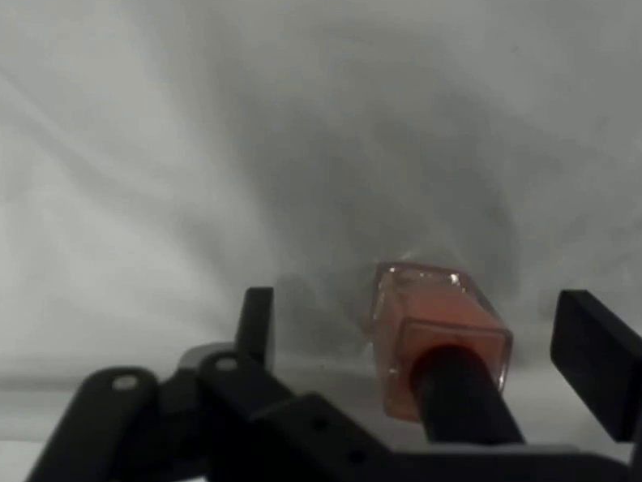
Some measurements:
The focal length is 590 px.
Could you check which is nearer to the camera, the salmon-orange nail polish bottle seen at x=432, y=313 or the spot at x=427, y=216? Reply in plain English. That's the salmon-orange nail polish bottle seen at x=432, y=313.
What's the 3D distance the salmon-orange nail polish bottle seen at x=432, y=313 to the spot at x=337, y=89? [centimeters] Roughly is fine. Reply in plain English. Best guess: 7 centimetres.
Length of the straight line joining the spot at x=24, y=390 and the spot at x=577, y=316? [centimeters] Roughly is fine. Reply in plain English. Around 17 centimetres, point to point.
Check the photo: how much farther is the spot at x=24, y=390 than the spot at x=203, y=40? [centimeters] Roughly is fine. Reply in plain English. Depth difference is 3 centimetres.
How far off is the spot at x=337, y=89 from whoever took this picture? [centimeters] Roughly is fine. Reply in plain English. About 16 centimetres.
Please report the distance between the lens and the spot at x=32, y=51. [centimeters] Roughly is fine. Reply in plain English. Estimated at 16 centimetres.
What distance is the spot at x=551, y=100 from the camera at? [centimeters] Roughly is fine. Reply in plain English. The spot at x=551, y=100 sits about 16 centimetres away.
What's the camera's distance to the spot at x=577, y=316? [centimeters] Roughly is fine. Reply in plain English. The depth is 15 centimetres.
